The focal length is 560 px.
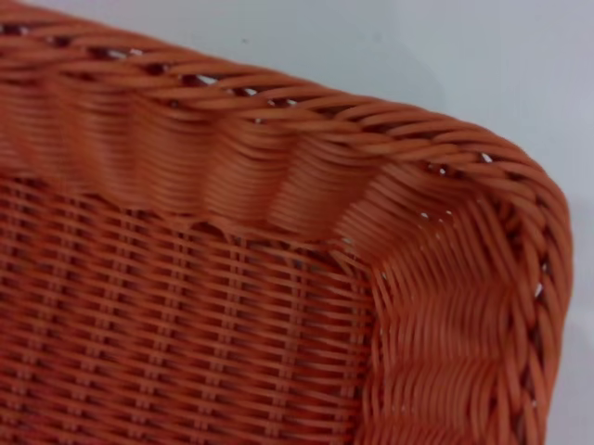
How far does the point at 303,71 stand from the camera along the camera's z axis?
9.54 inches

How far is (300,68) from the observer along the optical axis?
242 mm

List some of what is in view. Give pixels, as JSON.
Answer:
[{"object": "basket", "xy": [232, 158]}]

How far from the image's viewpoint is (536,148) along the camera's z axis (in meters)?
0.26
